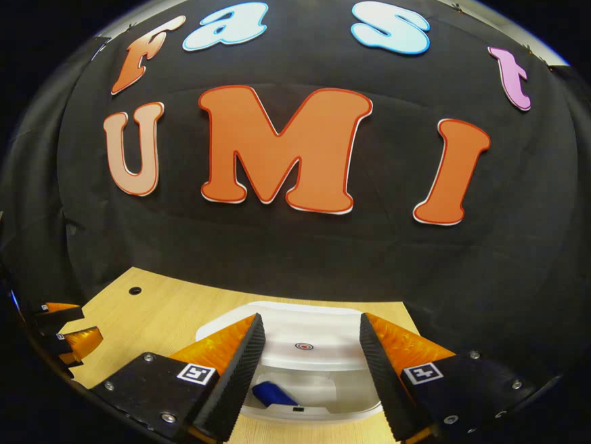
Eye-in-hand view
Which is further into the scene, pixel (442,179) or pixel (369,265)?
Pixel (369,265)
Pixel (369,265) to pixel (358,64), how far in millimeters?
546 mm
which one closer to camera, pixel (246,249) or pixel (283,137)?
Pixel (283,137)
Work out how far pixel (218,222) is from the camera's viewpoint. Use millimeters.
528 mm
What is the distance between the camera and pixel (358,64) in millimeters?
299 mm
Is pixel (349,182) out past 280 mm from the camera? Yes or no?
Yes
